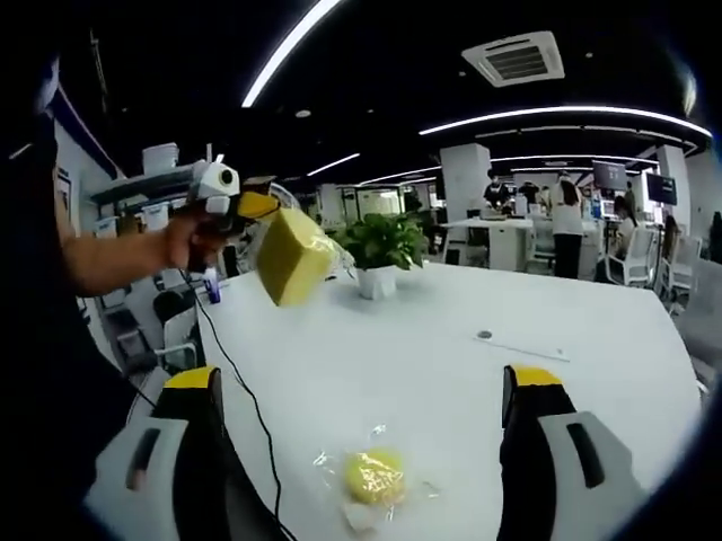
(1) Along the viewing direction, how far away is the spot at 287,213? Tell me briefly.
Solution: Maybe 0.229 metres.
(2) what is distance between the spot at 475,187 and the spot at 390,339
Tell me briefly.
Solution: Roughly 5.406 metres in a straight line.
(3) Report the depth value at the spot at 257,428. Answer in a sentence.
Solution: It's 0.324 metres away.
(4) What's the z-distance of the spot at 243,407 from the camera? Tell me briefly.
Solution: About 0.377 metres from the camera.
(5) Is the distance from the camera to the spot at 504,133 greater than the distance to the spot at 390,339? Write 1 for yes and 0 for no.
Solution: 1
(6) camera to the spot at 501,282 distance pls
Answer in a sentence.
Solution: The depth is 0.855 metres.
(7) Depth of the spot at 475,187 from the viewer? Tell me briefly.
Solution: Looks like 4.917 metres.
